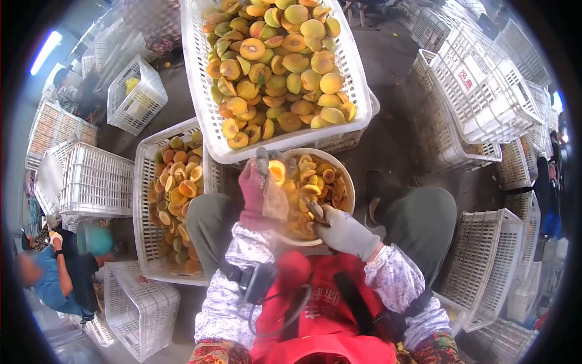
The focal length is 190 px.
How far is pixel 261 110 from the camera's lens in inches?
18.37

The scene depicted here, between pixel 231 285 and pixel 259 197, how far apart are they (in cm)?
15.3

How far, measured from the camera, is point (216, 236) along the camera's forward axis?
12.58 inches

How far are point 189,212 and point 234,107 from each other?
0.872 ft

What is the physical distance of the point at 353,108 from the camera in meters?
0.377

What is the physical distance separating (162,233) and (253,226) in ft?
1.800

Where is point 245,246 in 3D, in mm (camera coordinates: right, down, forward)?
(-73, 90, 290)

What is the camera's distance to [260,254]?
306 millimetres

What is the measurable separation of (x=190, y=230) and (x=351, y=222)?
0.978ft

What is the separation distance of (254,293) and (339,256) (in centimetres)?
32.3

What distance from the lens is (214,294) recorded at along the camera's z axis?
26.3 cm

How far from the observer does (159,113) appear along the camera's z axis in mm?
877

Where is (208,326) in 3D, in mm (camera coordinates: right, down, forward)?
(-126, 209, 214)

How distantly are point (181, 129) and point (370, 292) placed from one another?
0.724m

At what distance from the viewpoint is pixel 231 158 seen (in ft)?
1.182

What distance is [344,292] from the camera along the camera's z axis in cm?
33.6

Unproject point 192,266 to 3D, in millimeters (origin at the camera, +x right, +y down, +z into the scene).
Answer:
(-319, 243, 518)

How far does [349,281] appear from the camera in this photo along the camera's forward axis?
0.358m
